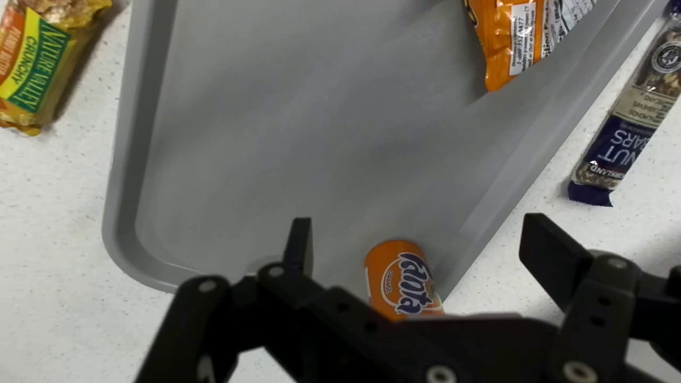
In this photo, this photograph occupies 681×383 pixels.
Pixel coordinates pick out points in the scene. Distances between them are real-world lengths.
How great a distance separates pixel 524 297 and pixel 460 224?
0.411 feet

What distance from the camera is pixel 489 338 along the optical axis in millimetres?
87

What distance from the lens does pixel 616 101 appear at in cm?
29.4

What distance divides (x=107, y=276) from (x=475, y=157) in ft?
1.147

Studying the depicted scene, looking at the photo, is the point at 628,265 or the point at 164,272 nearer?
the point at 628,265

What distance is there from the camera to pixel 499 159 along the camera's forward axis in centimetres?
31.3

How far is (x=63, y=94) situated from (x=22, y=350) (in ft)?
1.010

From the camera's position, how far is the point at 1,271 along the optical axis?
0.357m

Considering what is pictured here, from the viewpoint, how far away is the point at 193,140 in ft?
0.971

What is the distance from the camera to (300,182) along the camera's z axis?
317 mm

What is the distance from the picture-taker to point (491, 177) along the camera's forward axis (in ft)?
1.054

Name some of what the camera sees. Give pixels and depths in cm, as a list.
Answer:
- orange-and-silver foil bag (524, 38): 23.1 cm

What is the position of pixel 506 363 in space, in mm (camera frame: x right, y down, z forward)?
(33, 36, 80)

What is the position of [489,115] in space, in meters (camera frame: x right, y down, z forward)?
(0.110, -0.054, 0.294)

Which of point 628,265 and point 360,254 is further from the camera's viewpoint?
point 360,254

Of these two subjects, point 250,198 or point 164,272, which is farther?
point 164,272

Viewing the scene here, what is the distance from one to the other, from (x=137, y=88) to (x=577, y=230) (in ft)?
1.246

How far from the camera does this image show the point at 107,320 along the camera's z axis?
0.393m
